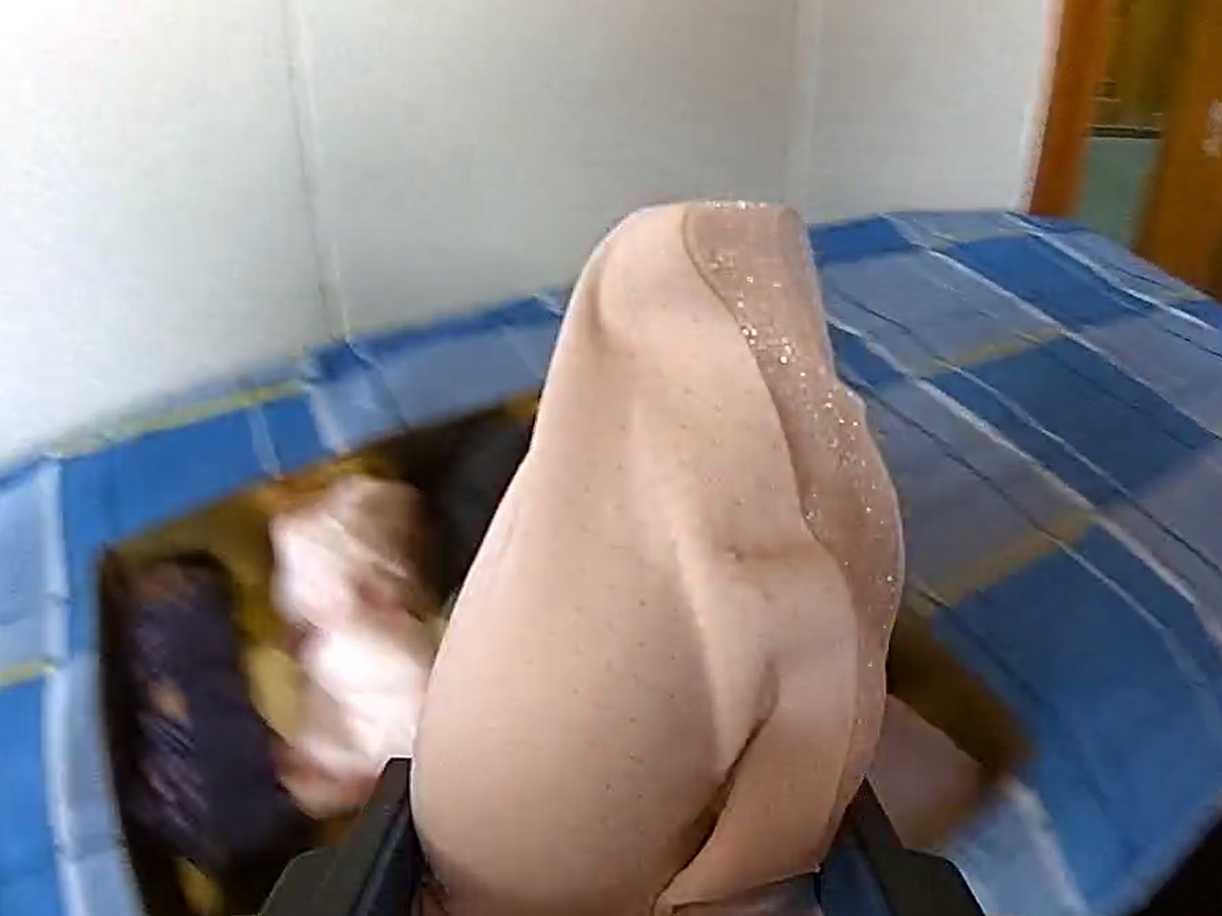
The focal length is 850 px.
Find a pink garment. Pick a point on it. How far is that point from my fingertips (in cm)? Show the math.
Where the fingertips would meet: at (616, 768), depth ≈ 13.1 cm
Pink garment: at (660, 671), depth ≈ 8.8 cm
Forward = object depth − fingertip depth = 8.8 − 13.1 = -4.3 cm
Right of the fingertips ≈ 0.5 cm
Down from the fingertips ≈ -2.2 cm
Total distance = √(forward² + right² + down²) = √((-4.3)² + 0.5² + (-2.2)²) = 4.9 cm
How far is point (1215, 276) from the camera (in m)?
1.36
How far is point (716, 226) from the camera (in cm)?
9.6
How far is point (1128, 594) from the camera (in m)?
0.38
